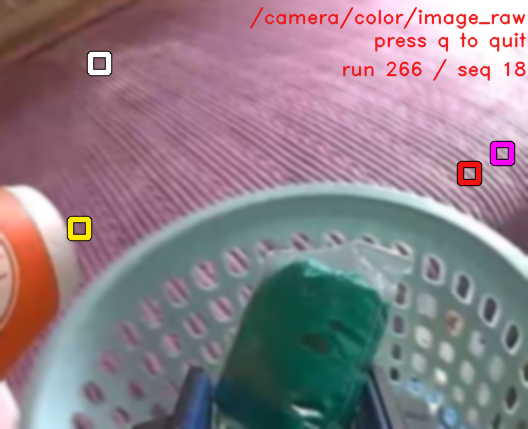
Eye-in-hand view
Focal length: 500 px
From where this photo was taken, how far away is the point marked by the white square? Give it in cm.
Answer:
About 107.4 cm.
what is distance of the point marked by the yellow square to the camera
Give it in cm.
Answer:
Depth: 60.2 cm.
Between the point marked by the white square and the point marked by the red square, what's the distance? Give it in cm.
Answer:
Estimated: 87.7 cm.
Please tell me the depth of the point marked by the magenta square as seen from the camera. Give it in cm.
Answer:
Close to 54.3 cm.
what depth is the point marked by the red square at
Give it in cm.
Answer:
About 52.6 cm from the camera.
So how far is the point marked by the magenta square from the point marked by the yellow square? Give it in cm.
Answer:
About 53.1 cm, straight-line.
